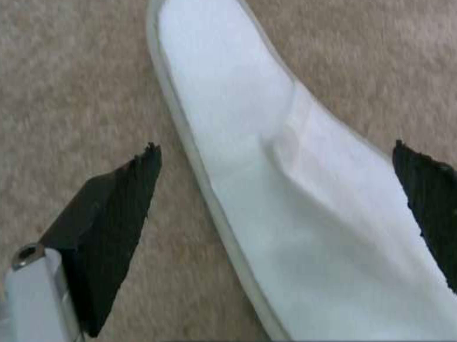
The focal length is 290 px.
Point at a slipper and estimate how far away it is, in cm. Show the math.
Position in the image: (278, 191)
Edge pixels: (222, 239), (372, 145)
Size in the image = √((372 − 222)² + (239 − 145)²) = 177 px
True size ≈ 10.4 cm
Distance from the camera = focal length × true size / size in the image = 290 × 10.4 / 177 = 17.0 cm
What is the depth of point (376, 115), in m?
0.211
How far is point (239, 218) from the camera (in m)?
0.157
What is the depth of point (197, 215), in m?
0.171
